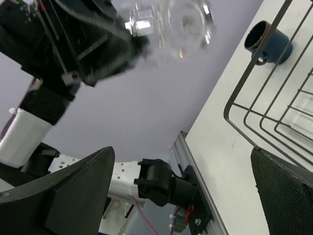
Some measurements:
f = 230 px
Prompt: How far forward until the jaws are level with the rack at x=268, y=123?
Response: ~19.6 cm

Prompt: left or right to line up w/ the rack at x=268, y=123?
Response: Right

